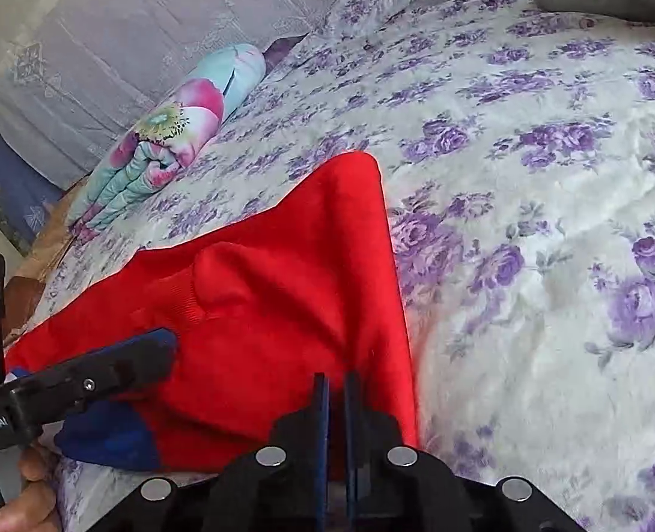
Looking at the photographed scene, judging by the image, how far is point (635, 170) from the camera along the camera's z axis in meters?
0.12

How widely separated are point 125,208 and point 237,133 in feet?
0.87

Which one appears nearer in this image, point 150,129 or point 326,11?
point 150,129

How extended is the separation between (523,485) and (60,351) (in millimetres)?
398

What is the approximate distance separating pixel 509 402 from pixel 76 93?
4.042 feet

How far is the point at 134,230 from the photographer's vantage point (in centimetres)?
44.1

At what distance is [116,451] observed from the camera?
15.8 centimetres

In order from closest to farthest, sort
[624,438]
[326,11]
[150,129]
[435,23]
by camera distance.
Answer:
[624,438], [435,23], [150,129], [326,11]

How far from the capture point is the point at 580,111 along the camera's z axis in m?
0.16

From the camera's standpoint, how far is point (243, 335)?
0.512ft

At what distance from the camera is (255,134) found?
1.562 ft

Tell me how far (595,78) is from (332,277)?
0.23 m

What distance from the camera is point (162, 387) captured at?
5.92 inches

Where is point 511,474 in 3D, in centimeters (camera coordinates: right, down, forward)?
(4.6, 5.1, 7.3)

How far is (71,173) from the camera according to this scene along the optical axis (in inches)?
41.36

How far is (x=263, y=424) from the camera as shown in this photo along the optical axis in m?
0.12

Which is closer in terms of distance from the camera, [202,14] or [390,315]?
[390,315]

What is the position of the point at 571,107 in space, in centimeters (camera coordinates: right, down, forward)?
(14.1, -9.6, 16.8)

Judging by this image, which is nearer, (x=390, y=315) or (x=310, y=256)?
(x=390, y=315)

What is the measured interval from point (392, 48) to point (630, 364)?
1.662 feet

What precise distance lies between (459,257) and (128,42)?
1.02 meters

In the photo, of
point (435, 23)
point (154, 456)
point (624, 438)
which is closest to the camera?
point (624, 438)

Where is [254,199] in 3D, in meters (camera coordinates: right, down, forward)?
(-0.063, -0.057, 0.312)
